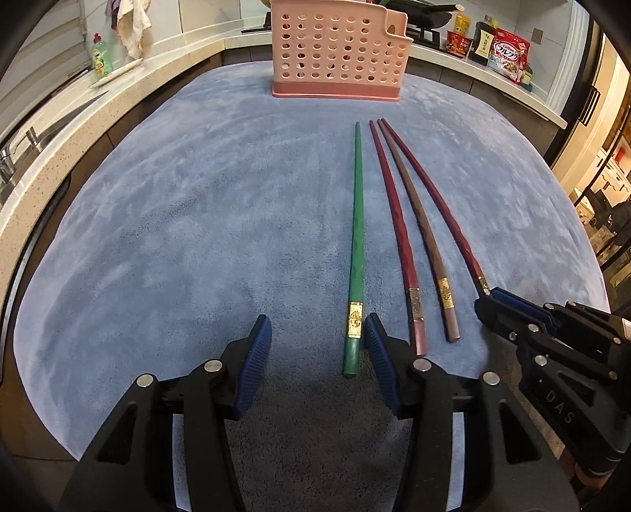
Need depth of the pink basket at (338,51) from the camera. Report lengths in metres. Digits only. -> 0.220
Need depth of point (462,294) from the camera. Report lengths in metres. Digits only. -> 0.137
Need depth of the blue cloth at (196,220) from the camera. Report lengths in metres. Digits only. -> 0.155
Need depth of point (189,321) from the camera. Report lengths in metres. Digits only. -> 0.119
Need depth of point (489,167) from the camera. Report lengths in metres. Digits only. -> 0.219
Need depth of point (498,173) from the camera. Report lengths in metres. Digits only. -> 0.217
